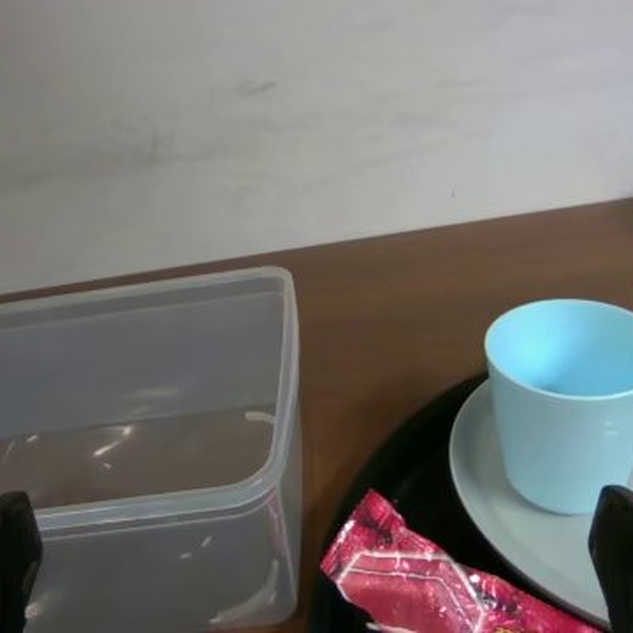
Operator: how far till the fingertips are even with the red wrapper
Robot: 4.0 in
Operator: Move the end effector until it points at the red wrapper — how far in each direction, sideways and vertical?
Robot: 1.4 in right / 5.4 in down
